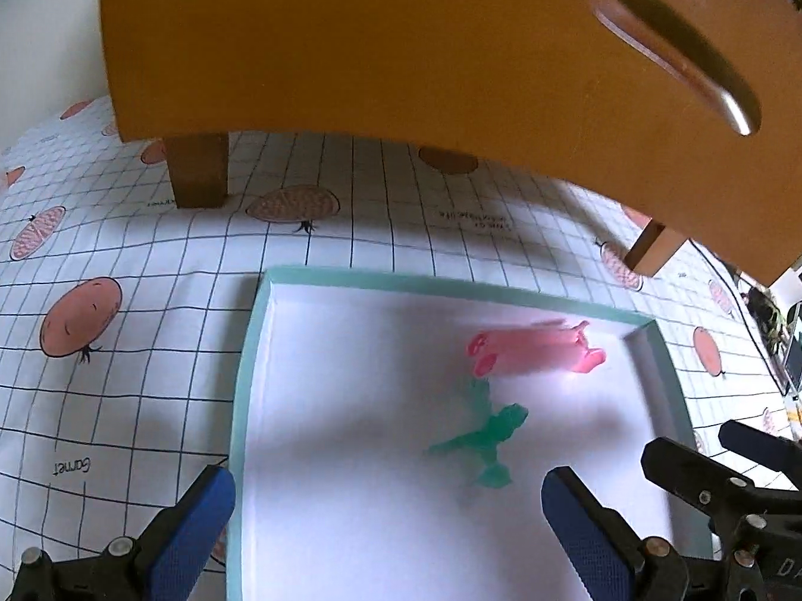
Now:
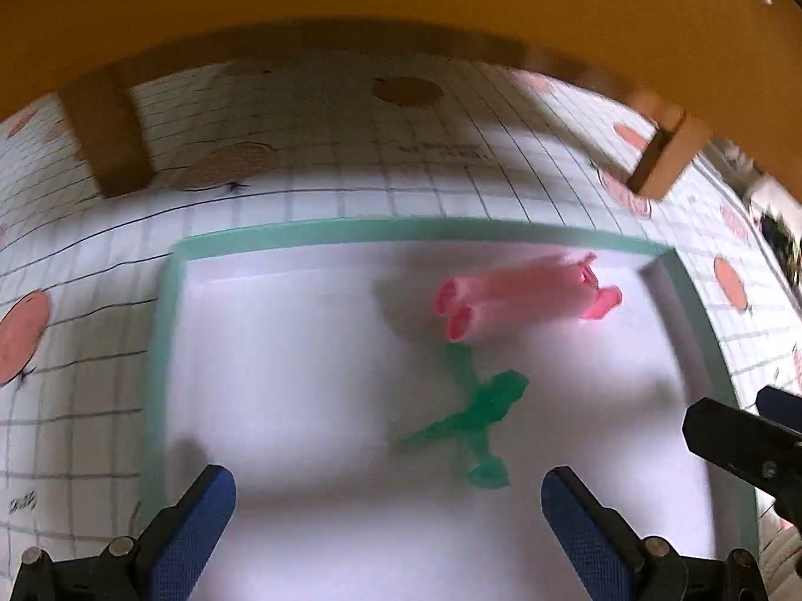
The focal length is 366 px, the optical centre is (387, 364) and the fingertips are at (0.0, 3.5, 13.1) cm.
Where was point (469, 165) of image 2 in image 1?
[495, 235]
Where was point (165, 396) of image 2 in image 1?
[250, 391]
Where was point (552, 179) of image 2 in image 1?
[561, 253]
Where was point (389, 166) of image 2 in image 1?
[431, 229]
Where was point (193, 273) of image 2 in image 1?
[273, 295]
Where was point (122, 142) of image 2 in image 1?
[208, 165]
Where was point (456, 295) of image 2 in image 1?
[482, 345]
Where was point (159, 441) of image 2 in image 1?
[245, 427]
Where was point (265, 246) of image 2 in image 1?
[334, 284]
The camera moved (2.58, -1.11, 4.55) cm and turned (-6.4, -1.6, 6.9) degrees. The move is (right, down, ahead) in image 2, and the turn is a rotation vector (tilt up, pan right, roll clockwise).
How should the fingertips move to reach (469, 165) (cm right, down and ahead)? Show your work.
Same point in image 1: (495, 235)
Lens distortion: too large to triangulate
Depth ≈ 22.3 cm
Right of the camera ≈ 5.7 cm
Down from the camera ≈ -13.8 cm
Offset = (right, down, depth) - fingertips = (5.7, -13.8, 22.3) - (0.0, 3.5, 13.1) = (5.7, -17.3, 9.2) cm
If I closed now, would that point be between the fingertips? no
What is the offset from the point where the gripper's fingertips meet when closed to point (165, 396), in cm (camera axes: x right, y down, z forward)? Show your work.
Same point in image 1: (250, 391)
Lens distortion: too large to triangulate
Depth ≈ 12.4 cm
Right of the camera ≈ -8.7 cm
Down from the camera ≈ 1.2 cm
Offset = (right, down, depth) - fingertips = (-8.7, 1.2, 12.4) - (0.0, 3.5, 13.1) = (-8.7, -2.3, -0.7) cm
If I closed now, would that point be between the fingertips? no
